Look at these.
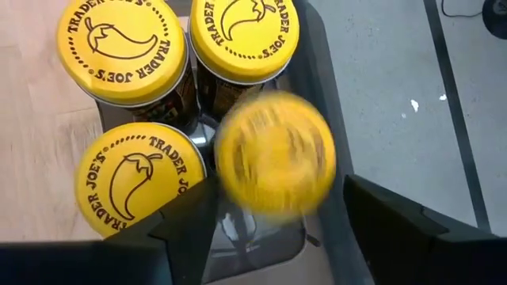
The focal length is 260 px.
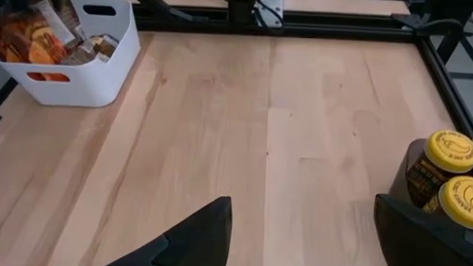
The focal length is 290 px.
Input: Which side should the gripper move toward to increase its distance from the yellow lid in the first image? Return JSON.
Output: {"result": "right"}
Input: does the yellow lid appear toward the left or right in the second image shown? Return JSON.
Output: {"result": "right"}
